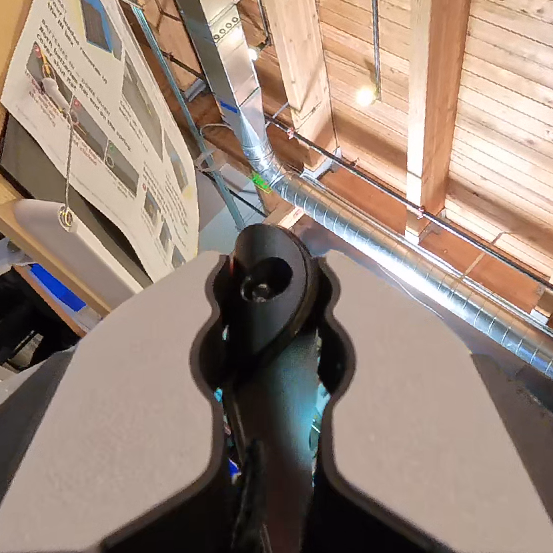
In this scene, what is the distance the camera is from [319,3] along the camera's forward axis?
4042 mm

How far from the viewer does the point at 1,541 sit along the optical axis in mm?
62

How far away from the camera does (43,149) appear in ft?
1.060

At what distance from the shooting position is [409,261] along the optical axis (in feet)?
14.502

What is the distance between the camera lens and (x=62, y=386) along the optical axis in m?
0.084

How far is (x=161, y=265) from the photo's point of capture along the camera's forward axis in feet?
1.572

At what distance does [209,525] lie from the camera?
2.78 inches

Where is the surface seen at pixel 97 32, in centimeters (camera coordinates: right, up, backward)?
(-13.5, 18.2, -41.2)

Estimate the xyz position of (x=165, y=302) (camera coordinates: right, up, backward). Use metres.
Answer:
(-0.022, -0.005, -0.105)

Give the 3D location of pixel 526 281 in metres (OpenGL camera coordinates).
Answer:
(2.106, -0.058, -4.547)

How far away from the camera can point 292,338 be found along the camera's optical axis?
0.113 m

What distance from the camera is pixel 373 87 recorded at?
14.095 ft
